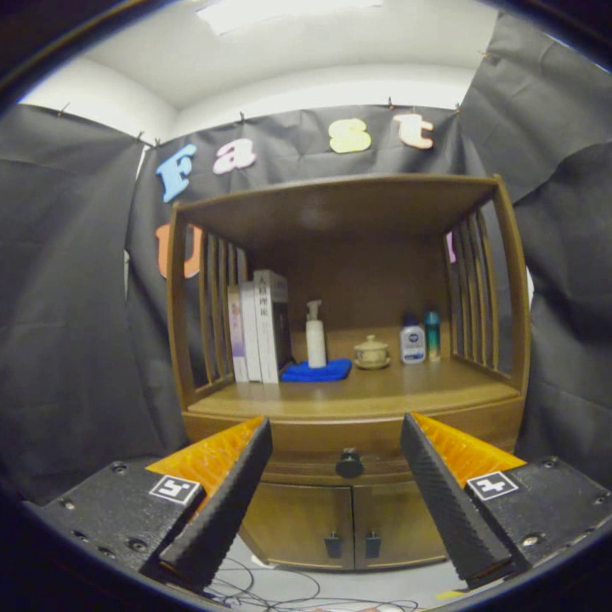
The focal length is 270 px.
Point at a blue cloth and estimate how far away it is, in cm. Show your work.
Position in the image: (300, 372)
Edge pixels: (282, 373), (350, 368)
Span in the image = sqrt((350 - 282)^2 + (373 - 368)^2) = 68 px
True span: about 15.2 cm
Distance from the camera = focal length * true span / span in the image = 270 * 15.2 / 68 = 60.4 cm
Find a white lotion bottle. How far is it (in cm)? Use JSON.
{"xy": [315, 330], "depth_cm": 68.0}
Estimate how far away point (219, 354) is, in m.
0.537
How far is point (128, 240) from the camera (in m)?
0.941
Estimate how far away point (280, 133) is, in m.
1.098
